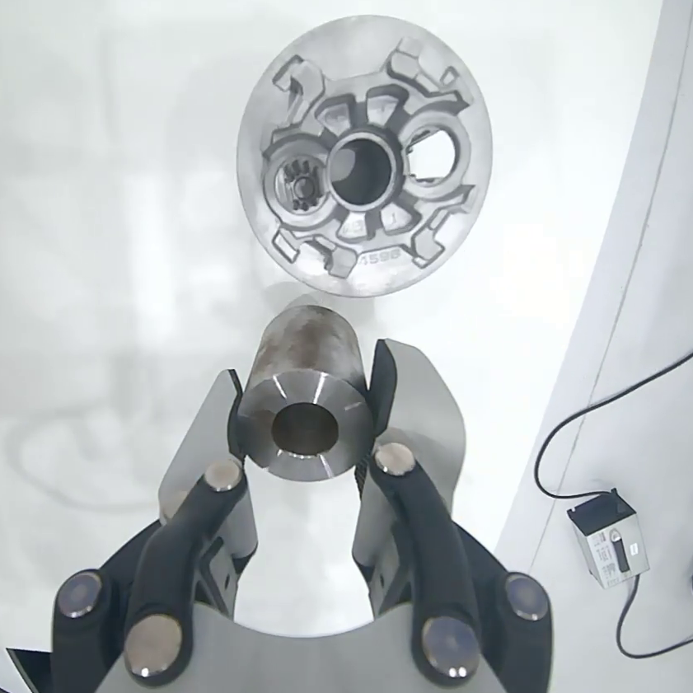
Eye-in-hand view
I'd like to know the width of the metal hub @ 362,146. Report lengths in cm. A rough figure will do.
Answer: 6 centimeters
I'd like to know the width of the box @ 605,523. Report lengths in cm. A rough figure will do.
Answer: 14 centimeters
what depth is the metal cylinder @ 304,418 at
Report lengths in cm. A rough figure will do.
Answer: 11 centimeters
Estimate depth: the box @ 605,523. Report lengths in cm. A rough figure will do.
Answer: 86 centimeters
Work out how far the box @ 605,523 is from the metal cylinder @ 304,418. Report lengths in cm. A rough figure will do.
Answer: 105 centimeters
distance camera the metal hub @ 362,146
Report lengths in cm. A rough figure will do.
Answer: 9 centimeters
